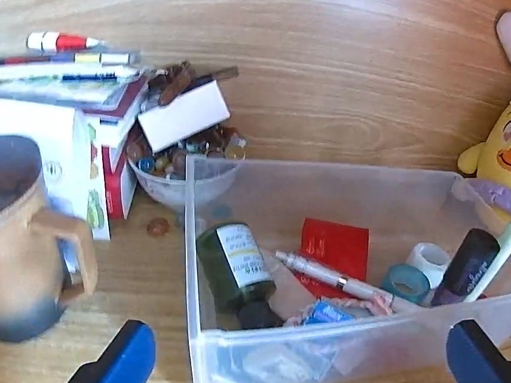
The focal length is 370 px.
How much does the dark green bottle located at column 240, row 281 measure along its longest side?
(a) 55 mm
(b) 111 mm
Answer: a
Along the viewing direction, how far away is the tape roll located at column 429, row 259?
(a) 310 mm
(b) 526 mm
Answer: a
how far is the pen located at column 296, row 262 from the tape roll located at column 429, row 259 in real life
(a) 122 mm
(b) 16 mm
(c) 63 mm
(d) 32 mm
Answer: a
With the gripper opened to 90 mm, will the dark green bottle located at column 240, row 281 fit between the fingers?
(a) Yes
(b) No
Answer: a
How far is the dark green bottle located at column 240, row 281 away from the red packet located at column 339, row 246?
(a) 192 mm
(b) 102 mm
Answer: b
